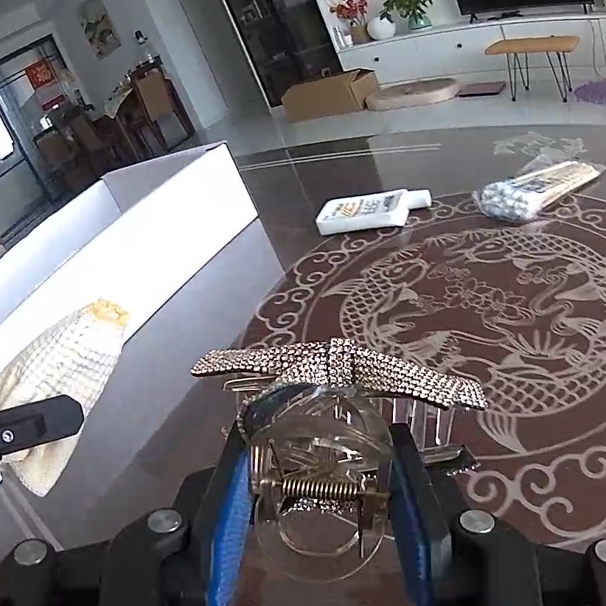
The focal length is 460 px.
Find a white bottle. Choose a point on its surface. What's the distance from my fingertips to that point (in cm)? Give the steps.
Where the fingertips would meet: pixel (320, 444), depth: about 12.9 cm
White bottle: pixel (377, 210), depth: about 41.6 cm
Ahead = object depth - fingertip depth = 41.6 - 12.9 = 28.7 cm
Right of the fingertips: about 5.5 cm
Down from the fingertips: about -13.9 cm
Straight-line distance = sqrt(ahead^2 + right^2 + down^2) = sqrt(28.7^2 + 5.5^2 + (-13.9)^2) = 32.4 cm
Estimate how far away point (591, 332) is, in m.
0.239
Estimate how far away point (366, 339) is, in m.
0.309
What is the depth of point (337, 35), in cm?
281.4
